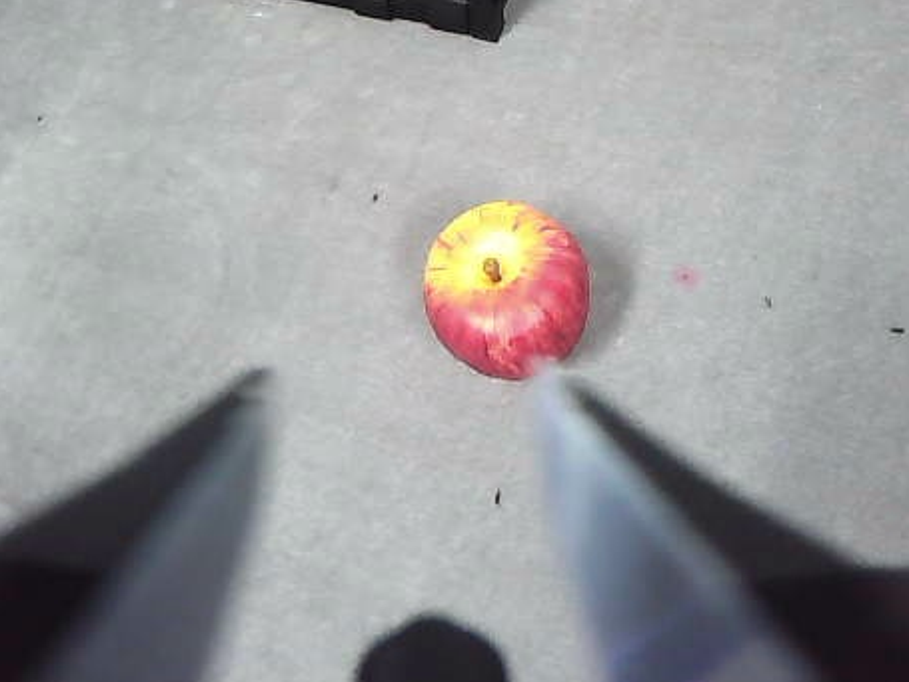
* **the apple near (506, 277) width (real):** 6.7 cm
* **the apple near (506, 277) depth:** 37.0 cm
